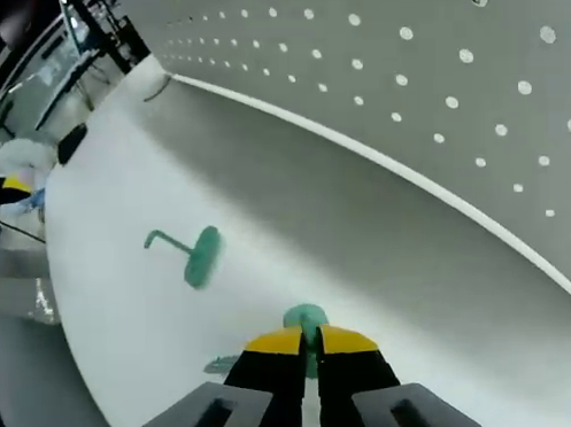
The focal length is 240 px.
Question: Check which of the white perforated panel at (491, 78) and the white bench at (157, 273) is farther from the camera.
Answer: the white bench

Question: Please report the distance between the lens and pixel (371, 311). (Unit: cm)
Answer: 12.6 cm

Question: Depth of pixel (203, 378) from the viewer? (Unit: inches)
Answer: 5.2 in

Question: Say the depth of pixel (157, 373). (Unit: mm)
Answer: 141 mm

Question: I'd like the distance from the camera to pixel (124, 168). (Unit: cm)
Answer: 24.7 cm

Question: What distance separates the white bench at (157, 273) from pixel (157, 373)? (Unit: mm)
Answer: 83 mm

